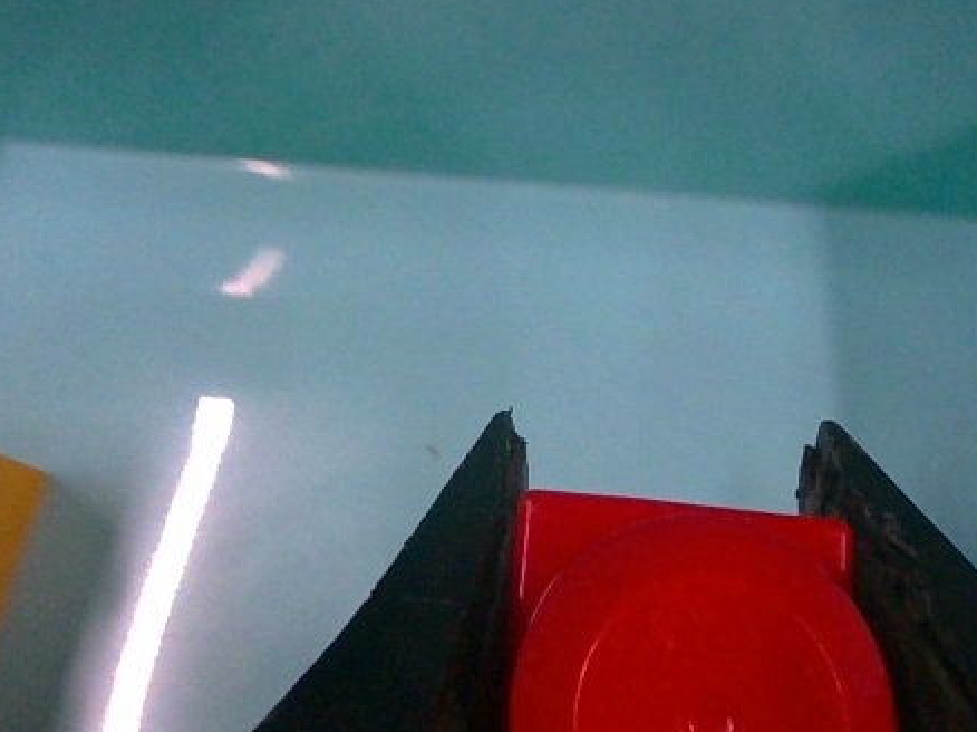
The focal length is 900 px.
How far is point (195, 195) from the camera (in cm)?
19.4
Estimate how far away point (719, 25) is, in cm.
14.7
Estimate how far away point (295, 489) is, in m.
0.165
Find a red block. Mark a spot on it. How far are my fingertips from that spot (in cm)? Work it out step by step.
Where the fingertips would meet: at (655, 447), depth ≈ 10.1 cm
Red block: at (699, 648), depth ≈ 6.6 cm
Ahead = object depth − fingertip depth = 6.6 − 10.1 = -3.5 cm
Right of the fingertips ≈ 0.0 cm
Down from the fingertips ≈ 0.7 cm
Straight-line distance = √(ahead² + right² + down²) = √((-3.5)² + 0.0² + 0.7²) = 3.6 cm
